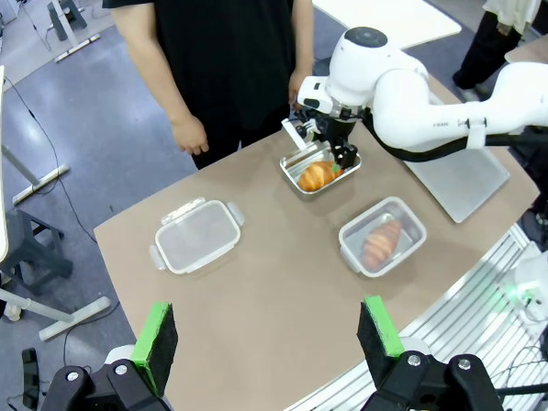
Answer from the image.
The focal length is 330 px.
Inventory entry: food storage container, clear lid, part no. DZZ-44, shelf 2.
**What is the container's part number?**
The container's part number is DZZ-44.

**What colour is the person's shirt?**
The person's shirt is black.

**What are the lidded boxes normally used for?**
Storing food

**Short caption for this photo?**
Robot arm over a table with bread in containers

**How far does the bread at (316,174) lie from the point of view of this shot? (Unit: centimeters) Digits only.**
79

